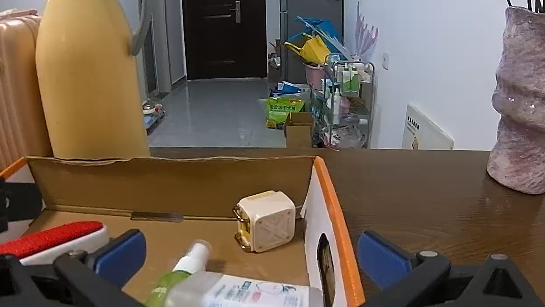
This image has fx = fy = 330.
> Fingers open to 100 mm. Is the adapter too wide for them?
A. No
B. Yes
A
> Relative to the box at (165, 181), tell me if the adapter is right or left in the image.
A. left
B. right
B
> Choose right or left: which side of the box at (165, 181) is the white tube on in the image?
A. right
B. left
A
